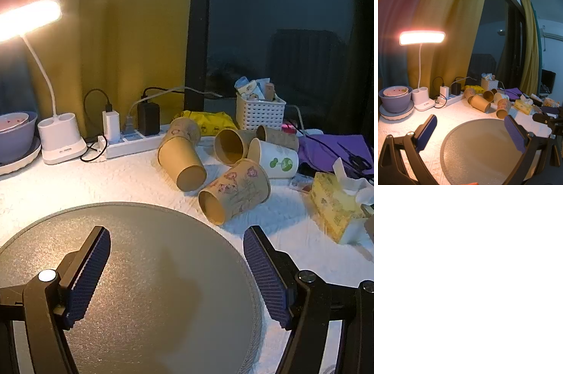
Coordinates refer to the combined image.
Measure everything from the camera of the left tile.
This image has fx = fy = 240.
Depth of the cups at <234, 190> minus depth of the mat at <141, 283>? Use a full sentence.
The range offset of the cups at <234, 190> beyond the mat at <141, 283> is 6.2 cm.
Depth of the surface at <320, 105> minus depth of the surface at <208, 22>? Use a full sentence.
The range offset of the surface at <320, 105> beyond the surface at <208, 22> is 38.1 cm.
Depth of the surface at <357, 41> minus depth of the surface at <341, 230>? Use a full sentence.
The range offset of the surface at <357, 41> beyond the surface at <341, 230> is 43.7 cm.
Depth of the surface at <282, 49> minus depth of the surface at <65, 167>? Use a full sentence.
The range offset of the surface at <282, 49> beyond the surface at <65, 167> is 21.6 cm.
